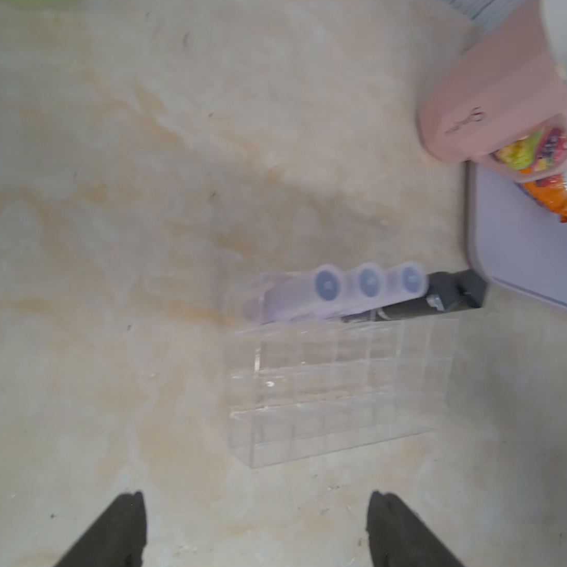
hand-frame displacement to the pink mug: right by 0.190 m, then up by 0.114 m, then forward by 0.210 m
